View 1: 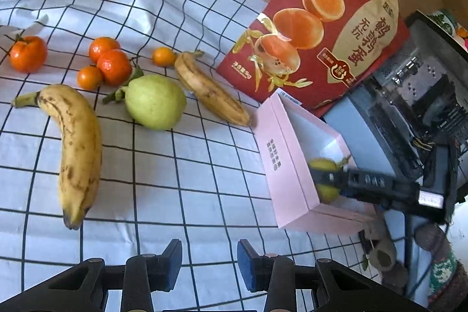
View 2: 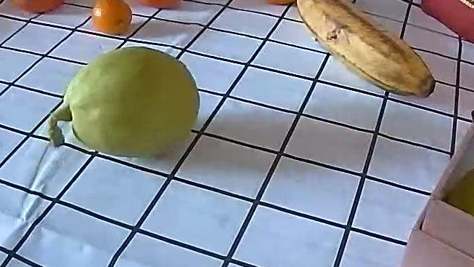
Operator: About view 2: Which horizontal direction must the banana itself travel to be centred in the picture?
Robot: Left
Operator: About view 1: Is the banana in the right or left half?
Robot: Left
